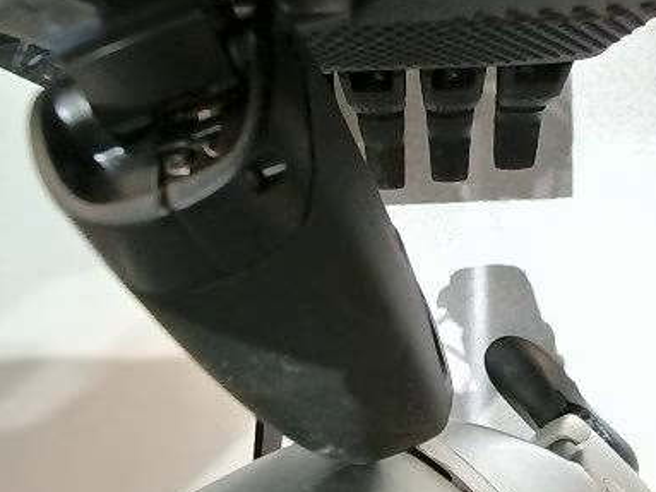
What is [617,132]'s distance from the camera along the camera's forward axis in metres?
0.569

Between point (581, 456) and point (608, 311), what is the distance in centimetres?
31.7

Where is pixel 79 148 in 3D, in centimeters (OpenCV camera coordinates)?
(-2.5, -1.0, 5.9)

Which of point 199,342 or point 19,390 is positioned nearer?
point 199,342

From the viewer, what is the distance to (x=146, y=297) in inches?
2.56

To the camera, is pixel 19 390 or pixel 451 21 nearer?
pixel 451 21

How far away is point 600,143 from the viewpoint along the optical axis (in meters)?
0.575

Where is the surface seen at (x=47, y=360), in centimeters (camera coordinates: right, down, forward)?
(-20.0, 8.4, 41.0)

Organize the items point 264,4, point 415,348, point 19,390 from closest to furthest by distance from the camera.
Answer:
point 264,4
point 415,348
point 19,390

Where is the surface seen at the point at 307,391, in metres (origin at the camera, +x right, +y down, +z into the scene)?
(-0.003, 0.022, 0.079)

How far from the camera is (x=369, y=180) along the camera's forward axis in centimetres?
6.9

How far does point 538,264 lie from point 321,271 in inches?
22.92

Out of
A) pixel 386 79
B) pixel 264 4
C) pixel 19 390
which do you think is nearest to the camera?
pixel 264 4

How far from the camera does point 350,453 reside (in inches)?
3.77

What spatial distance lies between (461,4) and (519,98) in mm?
96

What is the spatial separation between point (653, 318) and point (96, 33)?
62.0cm

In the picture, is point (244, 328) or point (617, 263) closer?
point (244, 328)

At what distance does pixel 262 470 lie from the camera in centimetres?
10.3

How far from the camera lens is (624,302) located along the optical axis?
0.543 meters

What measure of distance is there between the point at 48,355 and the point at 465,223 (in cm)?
45.1

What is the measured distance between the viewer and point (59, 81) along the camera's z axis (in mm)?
59

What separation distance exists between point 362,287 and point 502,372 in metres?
0.538

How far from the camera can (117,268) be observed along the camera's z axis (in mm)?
63
